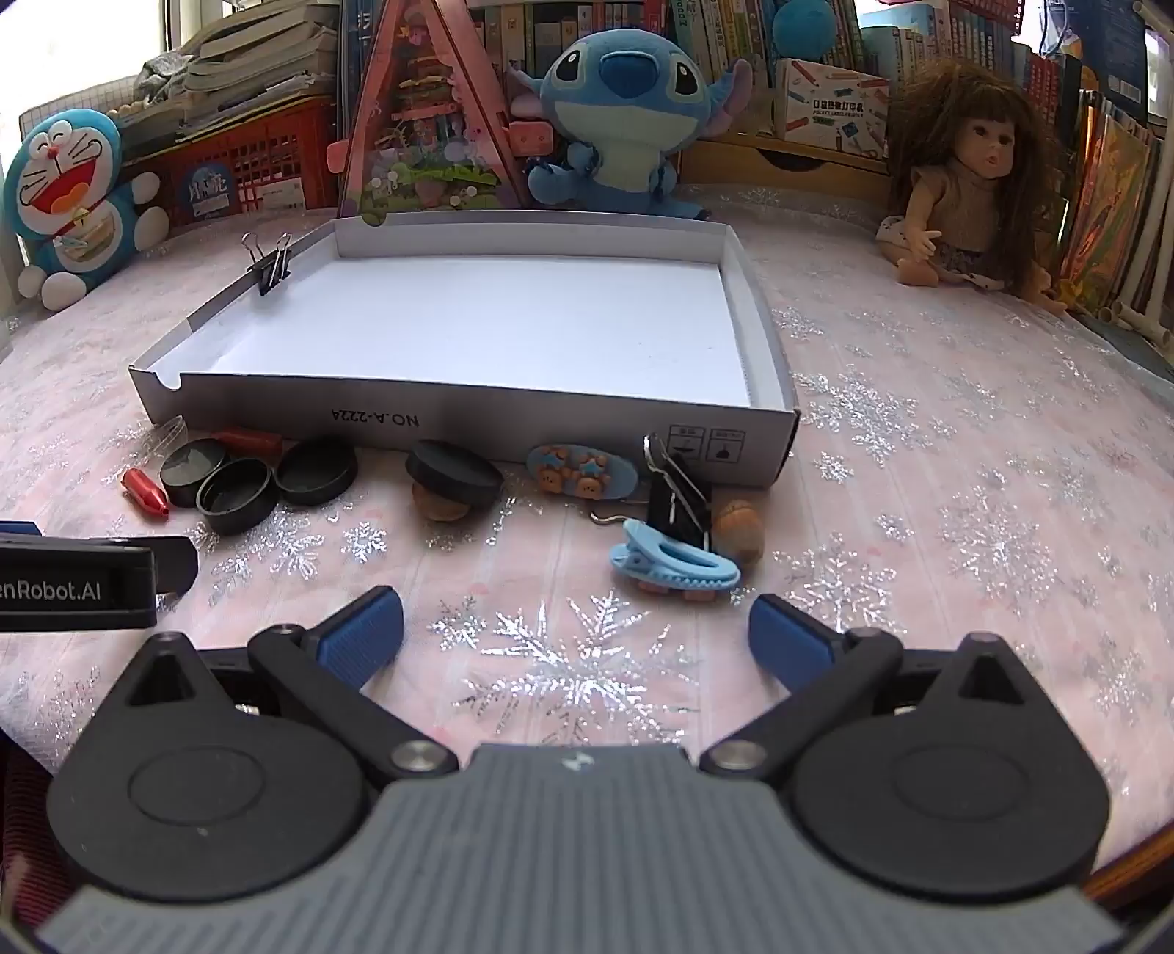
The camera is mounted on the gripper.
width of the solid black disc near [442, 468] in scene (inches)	1.3
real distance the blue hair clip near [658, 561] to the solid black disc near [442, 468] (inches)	2.9
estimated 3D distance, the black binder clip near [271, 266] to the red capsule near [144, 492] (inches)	7.4
